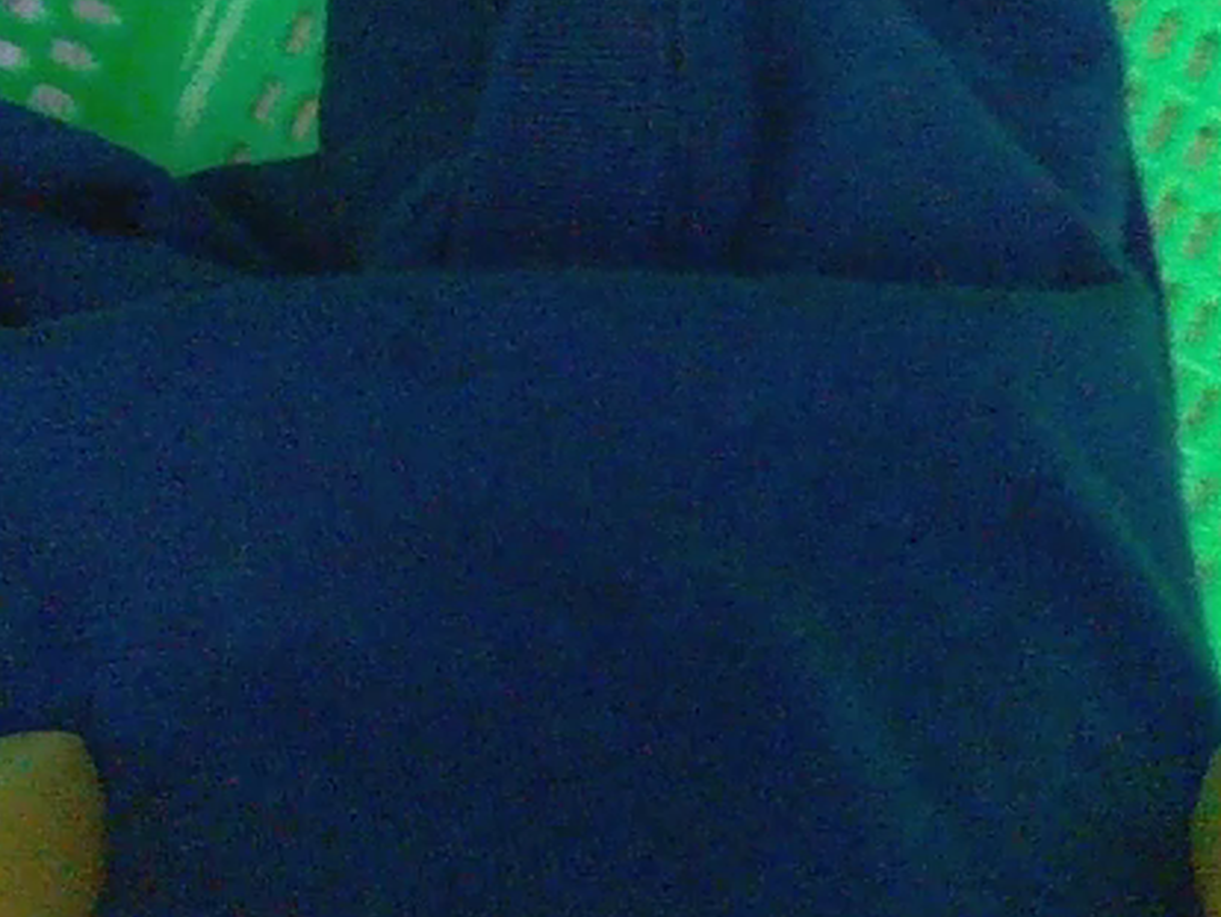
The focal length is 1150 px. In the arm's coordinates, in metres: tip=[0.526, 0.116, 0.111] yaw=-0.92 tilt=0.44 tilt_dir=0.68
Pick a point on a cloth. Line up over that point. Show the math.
Cloth: at (579, 541)
Where the gripper would land: (643, 797)
Error right in the image ≈ -0.006 m
Error up in the image ≈ 0.021 m
Image right, in the arm's axes = (cos(yaw), sin(yaw)) = (cos(-0.92), sin(-0.92)) = (0.606, -0.796)
Image up, in the arm's axes = (-sin(yaw), cos(yaw)) = (0.796, 0.606)
Move = error right × image right + error up × image up = -0.006 × (0.606, -0.796) + 0.021 × (0.796, 0.606) = (0.013, 0.018) m
New position = tip + move = (0.526, 0.116) + (0.013, 0.018) = (0.539, 0.134) m
Distance to move = √(0.013² + 0.018²) = 0.022 m
Lined up before the move (within 0.02 m)? 0.022 ≥ 0.02, so no
